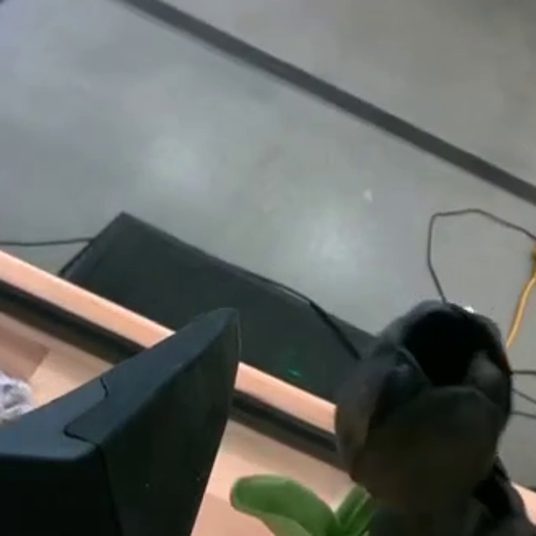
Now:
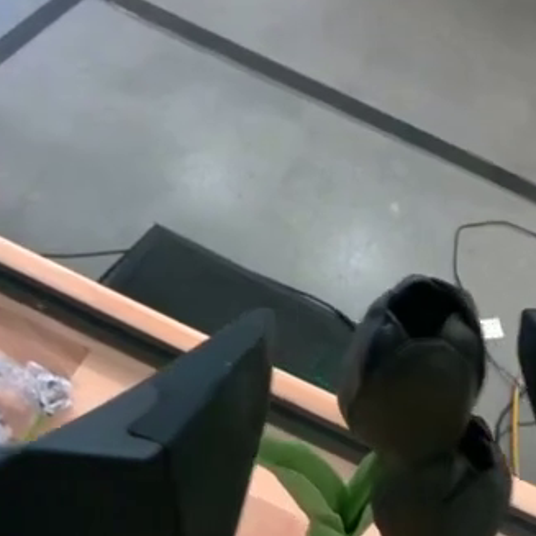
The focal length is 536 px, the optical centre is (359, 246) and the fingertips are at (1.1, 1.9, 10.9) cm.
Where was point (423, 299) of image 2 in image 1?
[443, 333]
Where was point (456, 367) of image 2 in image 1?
[485, 416]
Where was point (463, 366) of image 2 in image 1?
[492, 413]
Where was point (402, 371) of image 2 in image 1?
[421, 421]
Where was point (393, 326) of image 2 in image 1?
[410, 367]
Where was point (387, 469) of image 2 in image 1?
[383, 515]
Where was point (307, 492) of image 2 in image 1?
[295, 535]
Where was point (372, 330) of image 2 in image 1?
[384, 371]
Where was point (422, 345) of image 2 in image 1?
[445, 392]
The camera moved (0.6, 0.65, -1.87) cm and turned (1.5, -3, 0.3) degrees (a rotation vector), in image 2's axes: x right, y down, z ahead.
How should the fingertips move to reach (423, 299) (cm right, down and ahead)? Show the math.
Same point in image 1: (443, 333)
Lens distortion: small
Corrected for the turn = (443, 333) rotated by (-1.5, 3, -0.3) degrees = (473, 348)
Disparity in x = 473 - 423 = 50 px
Pixels from centre = 473 - 359 = 114 px
Depth = (focal length * move right - pixels from centre * move ahead) / disparity = (536 * 0.6 - 114 * (-1.87)) / 50 = (321.6 - (-213.18)) / 50 = 534.78 / 50 = 10.7 cm
Right of the camera = (x - centre x) * depth / focal length = (423 - 359) * 10.7 / 536 = 1.3 cm
Down from the camera = (y - centre y) * depth / focal length = (299 - 246) * 10.7 / 536 = 1.1 cm
From the fingertips = (right, down, depth) - fingertips = (1.3, 1.1, 10.7) - (1.1, 1.9, 10.9) = (0.2, -0.8, -0.2) cm
Is that point where the fingertips would close? yes
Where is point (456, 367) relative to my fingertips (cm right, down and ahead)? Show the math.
Same point in image 1: (485, 416)
Lens distortion: small
Corrected for the turn = (485, 416) rotated by (-1.5, 3, -0.3) degrees = (517, 433)
Disparity in y = 433 - 367 = 66 px
Pixels from centre = 433 - 246 = 187 px
Depth = (focal length * move down - pixels from centre * move ahead) / disparity = (536 * 0.65 - 187 * (-1.87)) / 66 = (348.4 - (-349.69)) / 66 = 698.09 / 66 = 10.6 cm
Right of the camera = (x - centre x) * depth / focal length = (456 - 359) * 10.6 / 536 = 1.9 cm
Down from the camera = (y - centre y) * depth / focal length = (367 - 246) * 10.6 / 536 = 2.4 cm
From the fingertips = (right, down, depth) - fingertips = (1.9, 2.4, 10.6) - (1.1, 1.9, 10.9) = (0.8, 0.5, -0.3) cm
Is that point where the fingertips would close? yes
